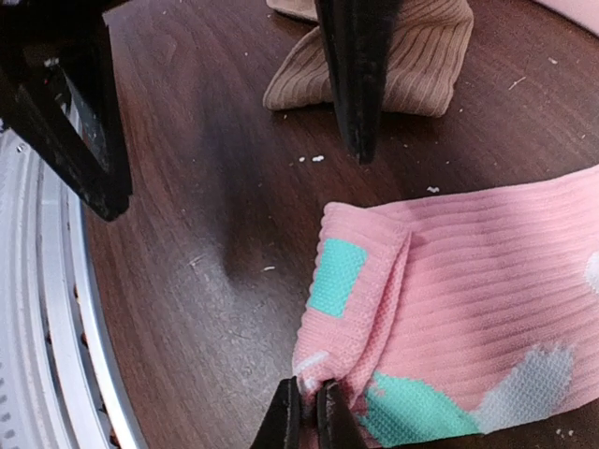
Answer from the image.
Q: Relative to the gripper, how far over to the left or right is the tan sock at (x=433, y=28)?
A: The off-center distance of the tan sock at (x=433, y=28) from the gripper centerline is 0.071 meters right.
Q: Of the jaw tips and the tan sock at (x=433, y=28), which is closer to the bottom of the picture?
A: The jaw tips are closer to the bottom edge than the tan sock at (x=433, y=28).
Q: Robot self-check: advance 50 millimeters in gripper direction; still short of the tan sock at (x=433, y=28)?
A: yes
